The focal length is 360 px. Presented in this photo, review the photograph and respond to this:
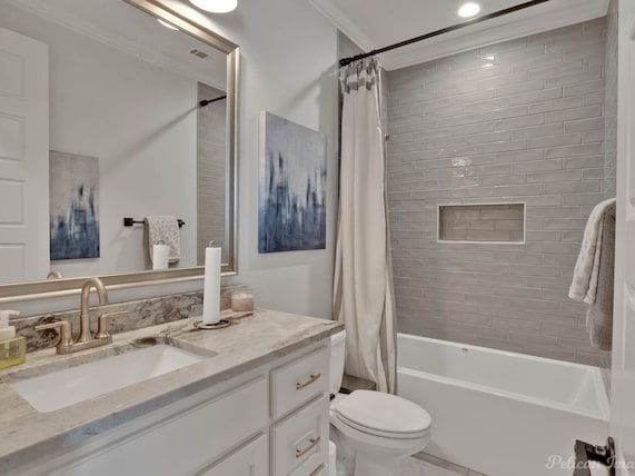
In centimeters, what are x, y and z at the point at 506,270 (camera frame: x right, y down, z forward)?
(138, 24, 262)

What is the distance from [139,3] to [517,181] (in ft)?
8.12

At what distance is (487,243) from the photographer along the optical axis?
2694 millimetres

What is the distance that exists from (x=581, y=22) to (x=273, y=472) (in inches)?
121

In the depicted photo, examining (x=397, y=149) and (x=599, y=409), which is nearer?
(x=599, y=409)

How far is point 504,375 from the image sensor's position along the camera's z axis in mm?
2484

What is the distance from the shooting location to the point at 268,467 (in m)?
1.01

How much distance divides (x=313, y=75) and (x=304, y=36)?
0.68 ft

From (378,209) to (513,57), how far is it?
60.9 inches

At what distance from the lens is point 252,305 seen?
1535mm

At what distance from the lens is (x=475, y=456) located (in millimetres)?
2006

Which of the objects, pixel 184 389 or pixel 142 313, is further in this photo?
pixel 142 313

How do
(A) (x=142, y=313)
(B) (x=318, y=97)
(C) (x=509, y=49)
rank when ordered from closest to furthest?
1. (A) (x=142, y=313)
2. (B) (x=318, y=97)
3. (C) (x=509, y=49)

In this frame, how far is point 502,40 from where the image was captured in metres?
2.56

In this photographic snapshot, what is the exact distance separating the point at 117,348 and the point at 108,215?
45 centimetres

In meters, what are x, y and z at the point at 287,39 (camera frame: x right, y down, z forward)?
(-0.16, -1.06, 1.91)

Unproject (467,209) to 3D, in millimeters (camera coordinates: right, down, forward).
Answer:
(1166, -221, 2789)

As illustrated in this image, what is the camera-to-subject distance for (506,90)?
8.50 feet

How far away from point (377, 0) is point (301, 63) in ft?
2.09

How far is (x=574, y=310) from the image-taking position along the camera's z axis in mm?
2396

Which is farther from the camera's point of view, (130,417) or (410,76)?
(410,76)

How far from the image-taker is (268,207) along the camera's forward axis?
1802 mm

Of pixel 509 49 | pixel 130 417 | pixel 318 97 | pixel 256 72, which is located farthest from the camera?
pixel 509 49
